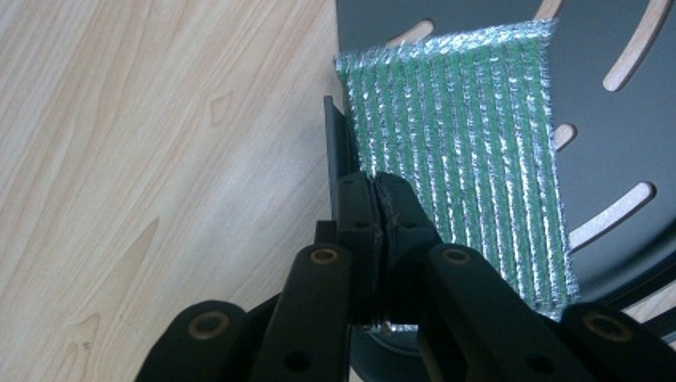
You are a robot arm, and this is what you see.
Q: Of the two, the point at [491, 214] and the point at [166, 311], which one is farther back?
A: Looks like the point at [166, 311].
Q: How far is the point at [238, 212] to the point at [80, 147]? A rough figure will do.
A: Roughly 4in.
Q: please estimate depth for the point at [131, 15]
A rough figure will do.
A: Roughly 8in.
Q: what is distance of the point at [113, 72] to the camera
A rough figure will do.
A: Somewhere near 8in.
Q: Give me the direct distance from the point at [131, 15] to the point at [282, 147]. A rough figure will do.
A: Estimated: 5in.
